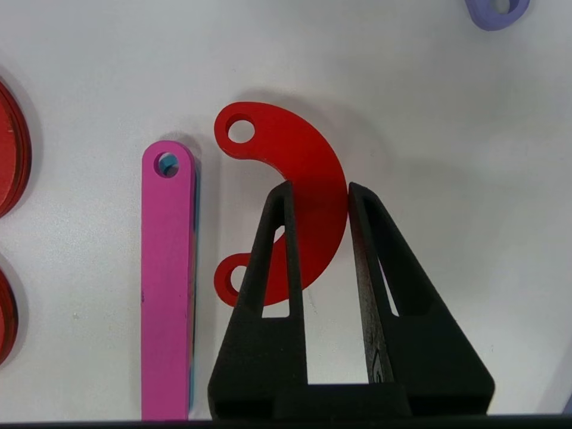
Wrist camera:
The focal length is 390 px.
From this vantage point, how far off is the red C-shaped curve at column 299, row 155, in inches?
Its depth is about 5.3 inches.
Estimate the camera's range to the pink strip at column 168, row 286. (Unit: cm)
It's about 15.6 centimetres away.
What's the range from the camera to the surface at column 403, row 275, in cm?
Approximately 9.4 centimetres.
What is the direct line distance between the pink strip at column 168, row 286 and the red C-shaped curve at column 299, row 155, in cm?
Approximately 7.5 centimetres.
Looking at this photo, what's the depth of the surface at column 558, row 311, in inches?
Its depth is about 5.9 inches.
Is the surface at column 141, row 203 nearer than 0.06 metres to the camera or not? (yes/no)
No
